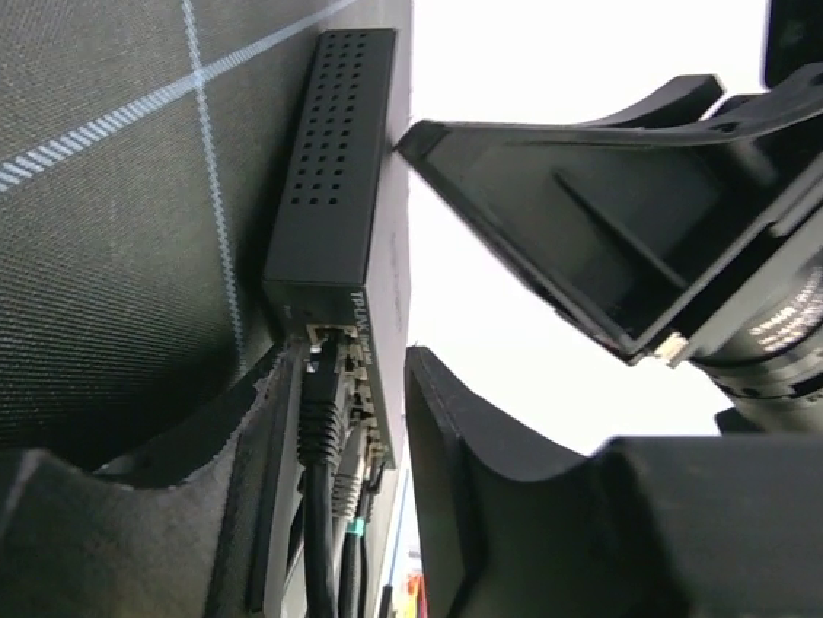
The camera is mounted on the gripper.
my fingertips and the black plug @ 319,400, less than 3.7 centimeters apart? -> yes
